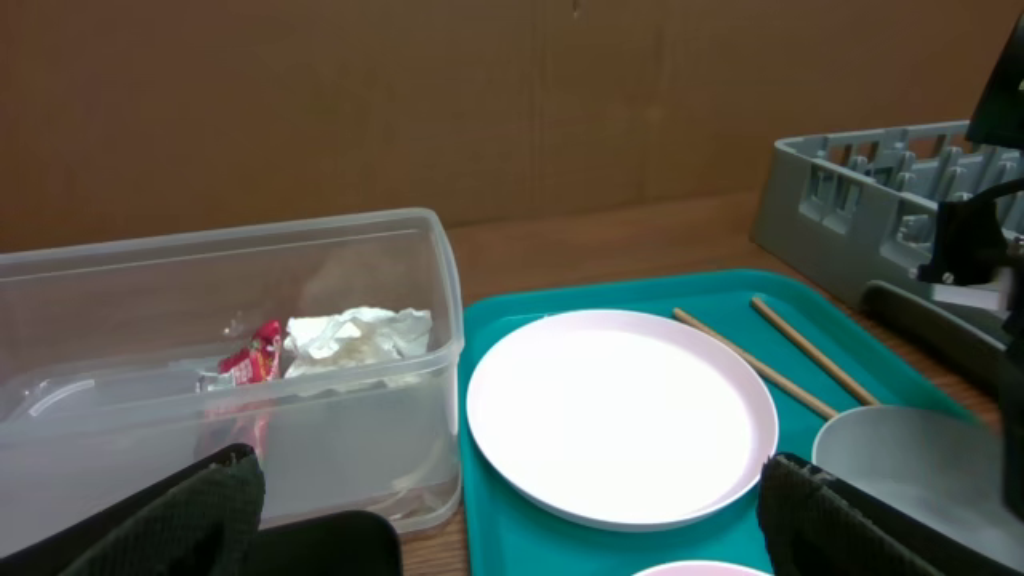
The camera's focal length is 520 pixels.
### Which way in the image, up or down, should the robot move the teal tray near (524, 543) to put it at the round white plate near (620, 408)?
Up

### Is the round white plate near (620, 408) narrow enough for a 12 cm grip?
Nope

